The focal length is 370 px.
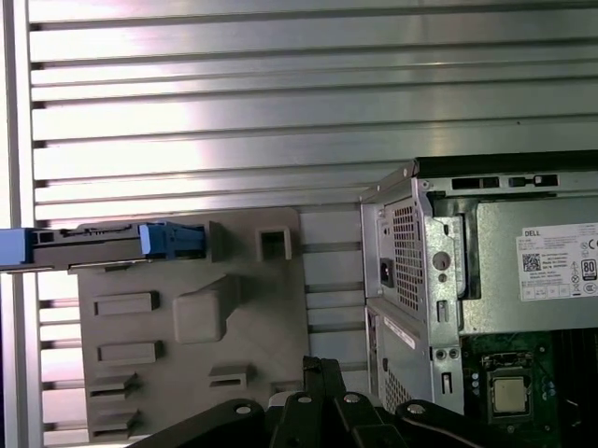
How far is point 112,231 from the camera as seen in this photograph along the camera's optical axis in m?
0.213

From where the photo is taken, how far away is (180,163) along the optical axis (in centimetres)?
36.8

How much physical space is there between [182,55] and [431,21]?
25.8 cm

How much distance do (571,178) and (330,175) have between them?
20.8 cm

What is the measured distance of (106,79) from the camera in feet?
1.211

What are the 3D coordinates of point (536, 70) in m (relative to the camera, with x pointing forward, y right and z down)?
(0.380, 0.247, -0.165)

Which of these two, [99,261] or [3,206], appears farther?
[3,206]

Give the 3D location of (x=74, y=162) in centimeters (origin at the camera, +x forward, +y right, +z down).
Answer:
(36.6, -22.5, -6.6)

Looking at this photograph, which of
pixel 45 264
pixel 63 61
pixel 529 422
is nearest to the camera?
pixel 45 264

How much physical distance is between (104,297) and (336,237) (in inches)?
9.01

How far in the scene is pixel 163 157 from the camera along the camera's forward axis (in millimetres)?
368

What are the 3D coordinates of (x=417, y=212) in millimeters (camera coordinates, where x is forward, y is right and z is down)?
(203, 65, -9)

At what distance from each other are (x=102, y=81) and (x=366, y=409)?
39.7 cm

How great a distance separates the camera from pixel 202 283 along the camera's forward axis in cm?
35.7

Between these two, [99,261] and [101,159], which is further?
[101,159]

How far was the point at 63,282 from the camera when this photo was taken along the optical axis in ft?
1.185

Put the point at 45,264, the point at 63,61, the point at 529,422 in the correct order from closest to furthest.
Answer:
the point at 45,264
the point at 529,422
the point at 63,61

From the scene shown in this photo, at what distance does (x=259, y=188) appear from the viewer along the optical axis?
0.369 m

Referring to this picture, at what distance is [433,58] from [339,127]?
0.122 metres

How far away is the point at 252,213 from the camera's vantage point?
1.191ft

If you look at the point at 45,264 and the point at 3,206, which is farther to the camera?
the point at 3,206

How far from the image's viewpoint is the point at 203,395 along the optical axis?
1.160 ft

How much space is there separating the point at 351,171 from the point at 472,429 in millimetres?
297
